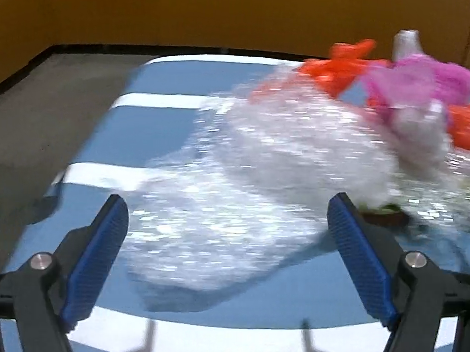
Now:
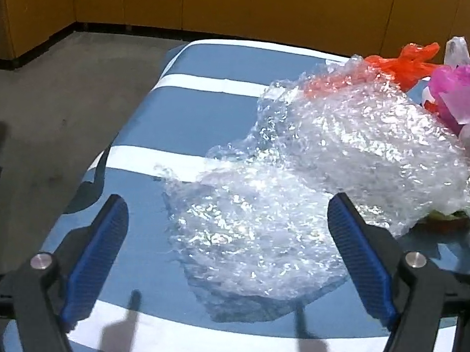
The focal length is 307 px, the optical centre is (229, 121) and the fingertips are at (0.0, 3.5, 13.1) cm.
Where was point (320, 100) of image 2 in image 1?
[247, 107]
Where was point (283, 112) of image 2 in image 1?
[215, 122]
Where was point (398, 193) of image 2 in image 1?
[321, 190]
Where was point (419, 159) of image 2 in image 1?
[338, 156]
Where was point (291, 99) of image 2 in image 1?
[227, 108]
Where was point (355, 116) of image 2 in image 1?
[277, 119]
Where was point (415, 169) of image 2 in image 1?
[334, 166]
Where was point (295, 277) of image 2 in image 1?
[215, 271]
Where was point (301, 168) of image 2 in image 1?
[232, 172]
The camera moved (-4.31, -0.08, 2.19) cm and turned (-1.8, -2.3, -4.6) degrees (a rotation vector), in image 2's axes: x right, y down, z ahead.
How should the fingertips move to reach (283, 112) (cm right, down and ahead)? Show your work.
Same point in image 1: (215, 122)
Lens distortion: small
With the camera's turn undone = (215, 122) rotated by (1.8, 2.3, 4.6) degrees = (228, 112)
Disparity in x = 228 - 283 = -55 px
Pixels from centre = 228 - 229 = -1 px
Depth = (focal length × move right - pixels from centre × move ahead) / disparity = (307 × (-4.31) - (-1) × 2.19) / (-55) = (-1323.17 - (-2.19)) / (-55) = -1320.98 / (-55) = 24.0 cm
Right of the camera = (x - centre x) × depth / focal length = (283 - 229) × 24.0 / 307 = 4.2 cm
Down from the camera = (y - centre y) × depth / focal length = (112 - 121) × 24.0 / 307 = -0.7 cm
Offset = (right, down, depth) - fingertips = (4.2, -0.7, 24.0) - (0.0, 3.5, 13.1) = (4.2, -4.2, 10.9) cm
Between the fingers? no
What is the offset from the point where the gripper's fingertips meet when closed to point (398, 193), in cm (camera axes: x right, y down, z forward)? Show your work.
Same point in image 1: (321, 190)
Lens distortion: too large to triangulate
Depth ≈ 16.8 cm
Right of the camera ≈ 10.6 cm
Down from the camera ≈ 4.5 cm
Offset = (right, down, depth) - fingertips = (10.6, 4.5, 16.8) - (0.0, 3.5, 13.1) = (10.6, 1.0, 3.7) cm
Between the fingers? no
